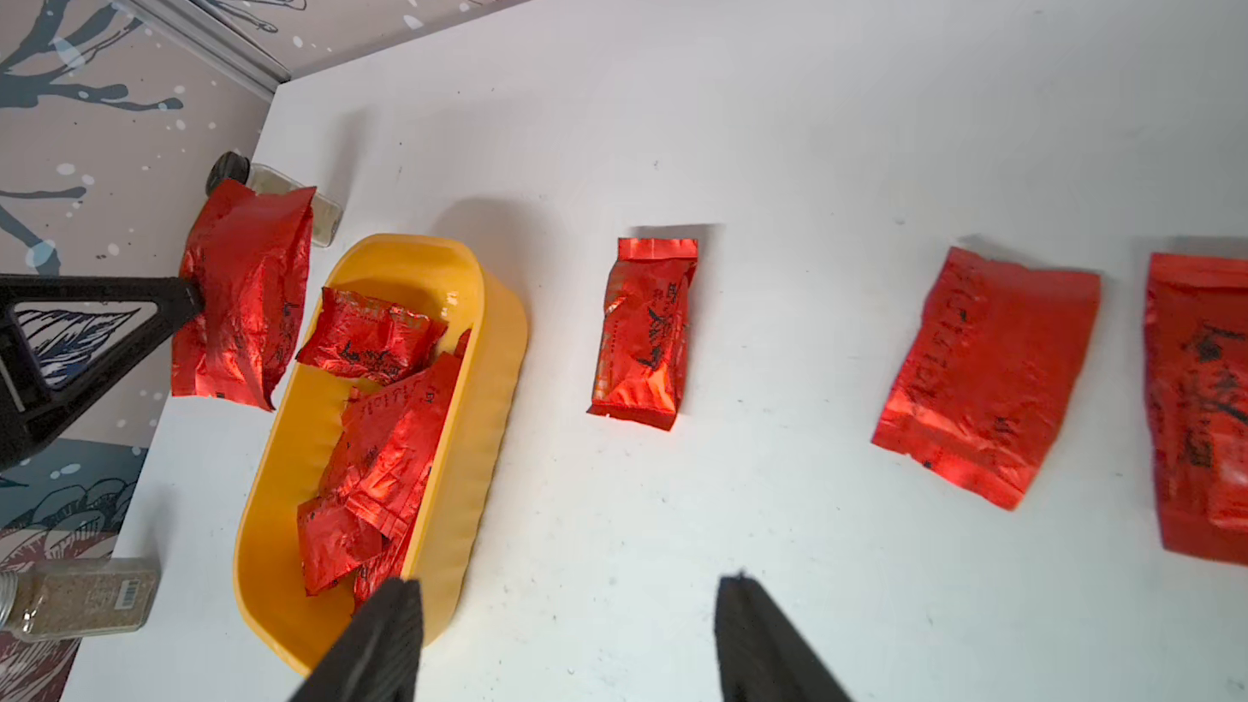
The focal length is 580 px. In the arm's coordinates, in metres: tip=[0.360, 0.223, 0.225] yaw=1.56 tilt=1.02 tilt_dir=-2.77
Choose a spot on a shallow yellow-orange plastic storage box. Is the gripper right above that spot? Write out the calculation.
Shallow yellow-orange plastic storage box: at (425, 273)
Where the gripper would land: (808, 587)
Gap right in the image ≈ -0.225 m
Gap up in the image ≈ 0.189 m
Image right, in the arm's axes = (cos(yaw), sin(yaw)) = (cos(1.56), sin(1.56)) = (0.011, 1.000)
Image up, in the arm's axes = (-sin(yaw), cos(yaw)) = (-1.000, 0.011)
Move = gap right × image right + gap up × image up = -0.225 × (0.011, 1.000) + 0.189 × (-1.000, 0.011) = (-0.191, -0.223) m
New position = tip + move = (0.360, 0.223) + (-0.191, -0.223) = (0.169, 0.000) m
Length of the move = √((-0.191)² + (-0.223)²) = 0.294 m
Lined up (within 0.02 m)? 0.294 ≥ 0.02, so no
